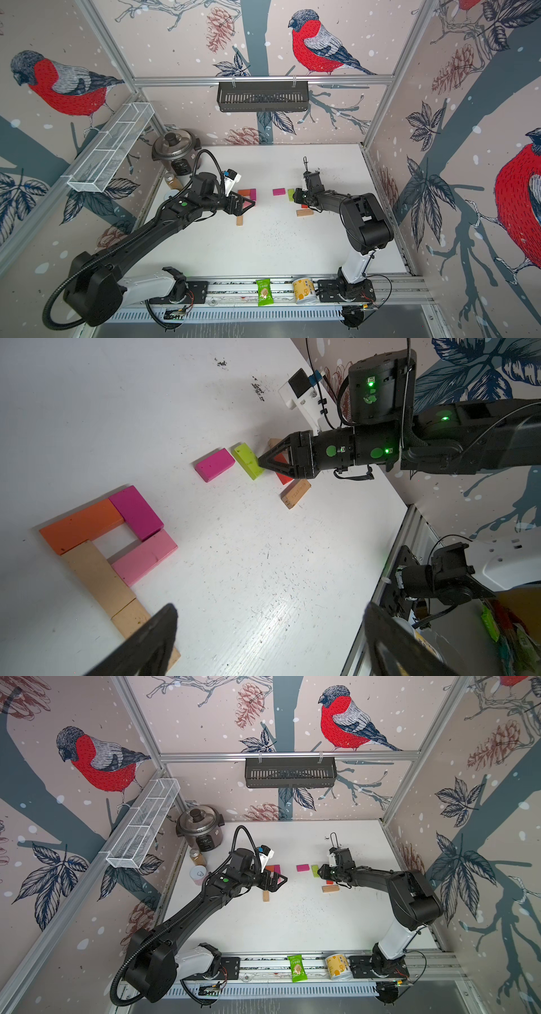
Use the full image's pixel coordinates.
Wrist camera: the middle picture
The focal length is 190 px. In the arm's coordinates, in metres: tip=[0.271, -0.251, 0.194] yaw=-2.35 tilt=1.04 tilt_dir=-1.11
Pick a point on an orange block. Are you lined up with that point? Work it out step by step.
Orange block: pixel (81, 525)
Where the gripper would land if lowered vertically: (198, 609)
Offset right in the picture ≈ -0.134 m
Offset up in the picture ≈ 0.074 m
Picture right, in the arm's axes = (cos(yaw), sin(yaw)) = (cos(-2.35), sin(-2.35)) = (-0.703, -0.711)
Picture up, in the arm's axes = (-sin(yaw), cos(yaw)) = (0.711, -0.703)
Move = offset right × picture right + offset up × picture up = -0.134 × (-0.703, -0.711) + 0.074 × (0.711, -0.703) = (0.147, 0.043) m
New position = tip + move = (0.271, -0.251) + (0.147, 0.043) = (0.418, -0.208) m
Length of the move = √(0.147² + 0.043²) = 0.153 m
Lined up (within 0.02 m)? 0.153 ≥ 0.02, so no
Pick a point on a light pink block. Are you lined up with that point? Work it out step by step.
Light pink block: pixel (145, 559)
Where the gripper would land if lowered vertically: (198, 609)
Offset right in the picture ≈ -0.068 m
Offset up in the picture ≈ 0.048 m
Picture right, in the arm's axes = (cos(yaw), sin(yaw)) = (cos(-2.35), sin(-2.35)) = (-0.703, -0.711)
Picture up, in the arm's axes = (-sin(yaw), cos(yaw)) = (0.711, -0.703)
Move = offset right × picture right + offset up × picture up = -0.068 × (-0.703, -0.711) + 0.048 × (0.711, -0.703) = (0.082, 0.015) m
New position = tip + move = (0.271, -0.251) + (0.082, 0.015) = (0.353, -0.236) m
Length of the move = √(0.082² + 0.015²) = 0.083 m
Lined up (within 0.02 m)? 0.083 ≥ 0.02, so no
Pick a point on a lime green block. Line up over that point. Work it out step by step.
Lime green block: pixel (248, 460)
Where the gripper would land if lowered vertically: (198, 609)
Offset right in the picture ≈ 0.043 m
Offset up in the picture ≈ 0.218 m
Picture right, in the arm's axes = (cos(yaw), sin(yaw)) = (cos(-2.35), sin(-2.35)) = (-0.703, -0.711)
Picture up, in the arm's axes = (-sin(yaw), cos(yaw)) = (0.711, -0.703)
Move = offset right × picture right + offset up × picture up = 0.043 × (-0.703, -0.711) + 0.218 × (0.711, -0.703) = (0.125, -0.184) m
New position = tip + move = (0.271, -0.251) + (0.125, -0.184) = (0.396, -0.435) m
Length of the move = √(0.125² + (-0.184)²) = 0.222 m
Already lined up (within 0.02 m)? 0.222 ≥ 0.02, so no
